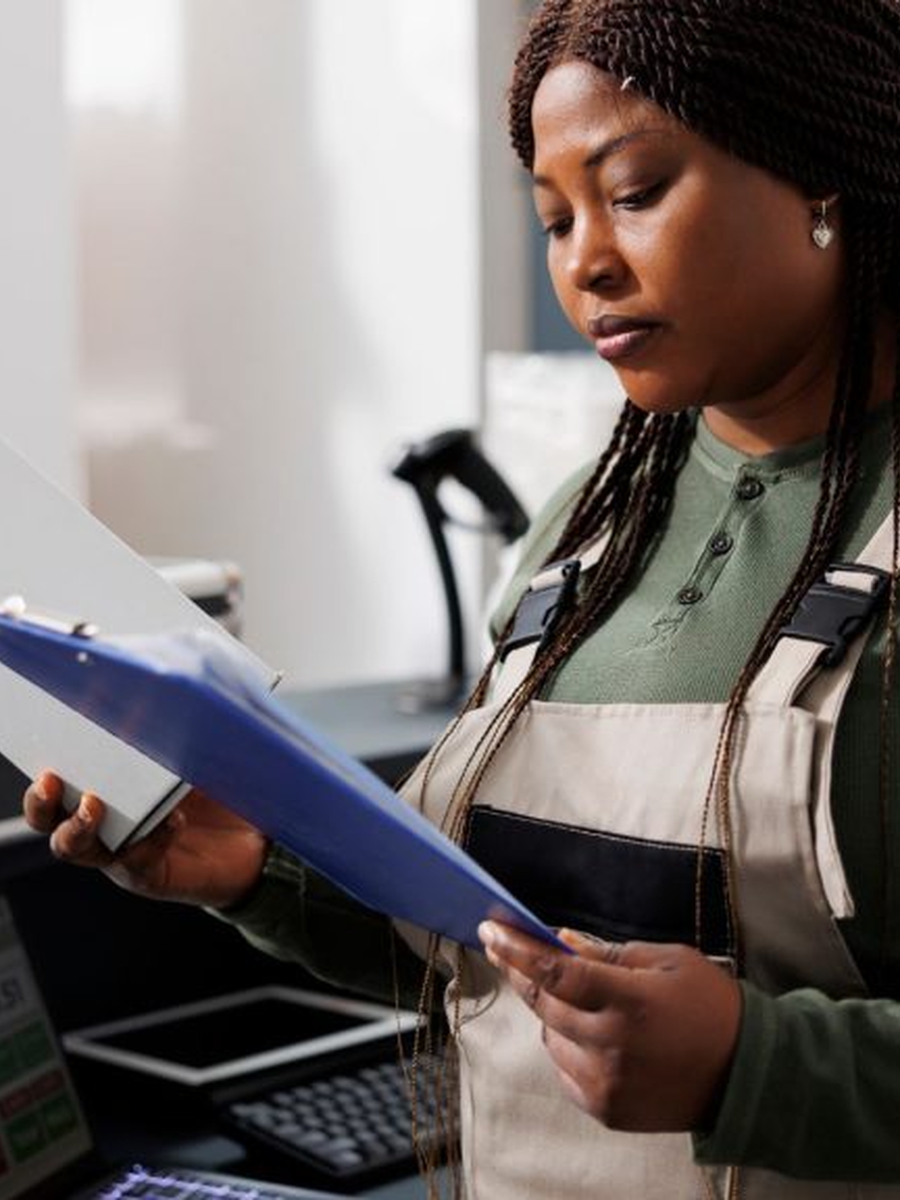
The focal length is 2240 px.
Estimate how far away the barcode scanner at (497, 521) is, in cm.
260.9
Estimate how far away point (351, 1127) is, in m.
1.789
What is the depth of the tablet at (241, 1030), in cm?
201.8
